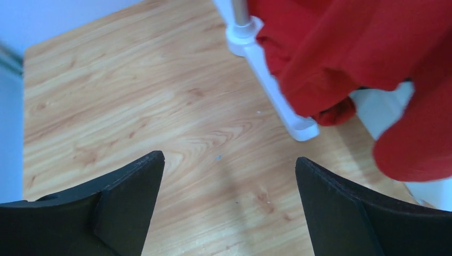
Query: How big is the gap between the gripper tips and the red cloth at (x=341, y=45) (cm)? Return JSON.
Result: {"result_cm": 10.1}
